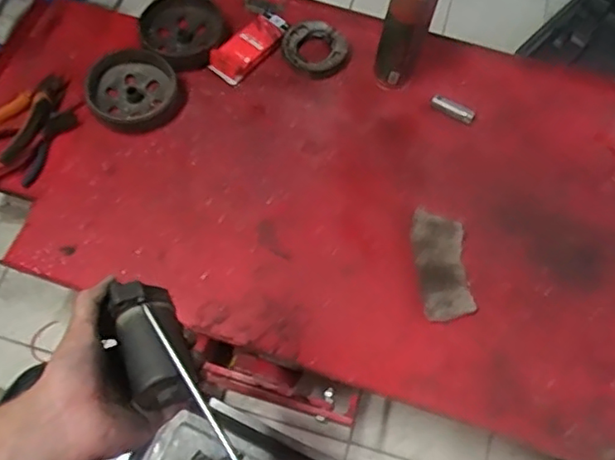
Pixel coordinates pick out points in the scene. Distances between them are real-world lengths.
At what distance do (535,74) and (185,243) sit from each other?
2.152 feet

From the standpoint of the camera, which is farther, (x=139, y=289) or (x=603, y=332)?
(x=603, y=332)

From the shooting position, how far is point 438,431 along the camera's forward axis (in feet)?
3.13

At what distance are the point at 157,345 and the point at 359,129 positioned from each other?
1.852 ft

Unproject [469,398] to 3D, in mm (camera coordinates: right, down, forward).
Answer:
(206, 214, 797)

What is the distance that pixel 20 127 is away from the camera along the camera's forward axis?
883mm

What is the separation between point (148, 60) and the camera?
979mm

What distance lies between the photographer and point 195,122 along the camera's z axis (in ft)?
3.06

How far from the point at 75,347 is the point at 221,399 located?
520mm

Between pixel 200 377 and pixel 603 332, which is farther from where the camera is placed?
pixel 603 332

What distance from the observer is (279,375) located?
0.94 metres

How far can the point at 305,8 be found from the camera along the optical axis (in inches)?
41.71

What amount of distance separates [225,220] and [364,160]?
22.2cm

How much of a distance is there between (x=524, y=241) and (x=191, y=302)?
47.5 cm

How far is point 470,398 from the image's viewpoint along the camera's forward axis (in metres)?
0.80

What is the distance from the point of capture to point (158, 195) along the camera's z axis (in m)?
0.88

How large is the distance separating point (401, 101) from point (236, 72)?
264 millimetres

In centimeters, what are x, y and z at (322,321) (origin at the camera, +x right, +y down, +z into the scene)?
(1.9, 11.8, 80.5)

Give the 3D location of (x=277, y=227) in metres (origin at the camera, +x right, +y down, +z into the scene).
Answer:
(-0.042, -0.004, 0.861)

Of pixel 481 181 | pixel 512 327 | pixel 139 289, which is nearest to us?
pixel 139 289

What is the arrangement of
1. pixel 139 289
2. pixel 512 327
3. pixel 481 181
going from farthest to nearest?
pixel 481 181 → pixel 512 327 → pixel 139 289

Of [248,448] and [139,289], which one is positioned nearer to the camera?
[139,289]

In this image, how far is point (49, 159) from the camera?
87.6 centimetres
